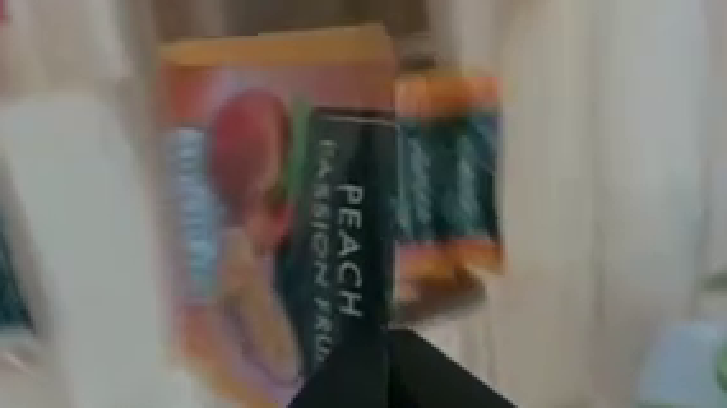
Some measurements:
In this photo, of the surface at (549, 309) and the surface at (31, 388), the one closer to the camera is the surface at (31, 388).
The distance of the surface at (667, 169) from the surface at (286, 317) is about 28 centimeters.
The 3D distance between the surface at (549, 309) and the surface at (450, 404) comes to 29 centimeters.
